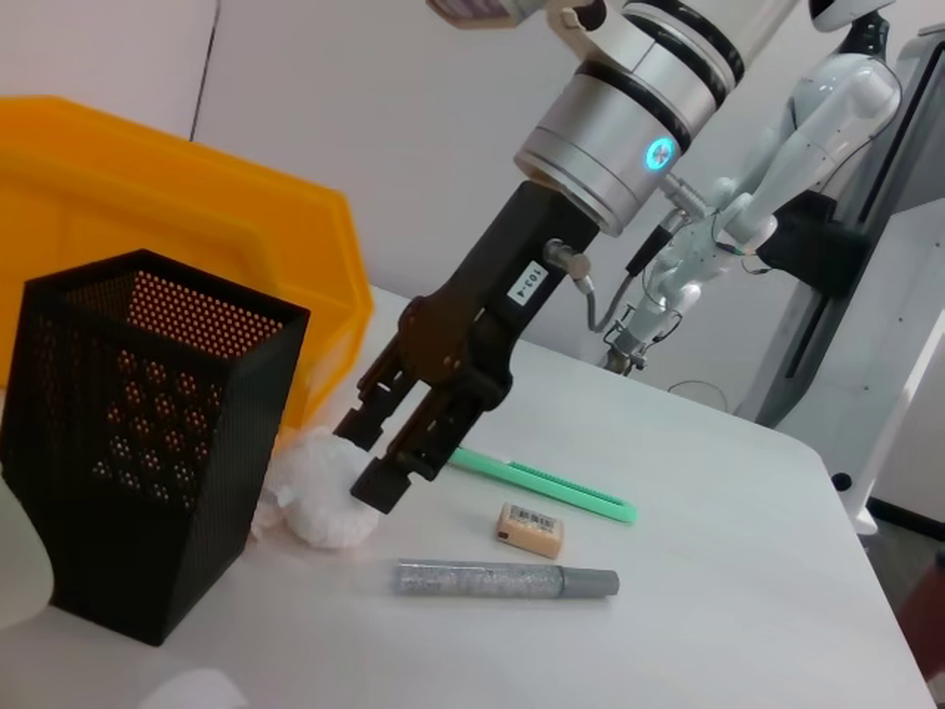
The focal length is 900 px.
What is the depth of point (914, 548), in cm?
262.2
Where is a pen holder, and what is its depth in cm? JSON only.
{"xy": [152, 372], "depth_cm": 28.2}
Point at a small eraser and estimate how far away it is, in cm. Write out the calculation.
Location: (536, 532)
Endpoints: (498, 520), (561, 541)
Apparent size = √((561 - 498)² + (541 - 520)²) = 66 px
Actual size ≈ 3.2 cm
Depth = focal length · actual size / apparent size = 900 · 3.2 / 66 = 43.6 cm
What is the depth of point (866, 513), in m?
2.036
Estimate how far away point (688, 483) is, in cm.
59.3
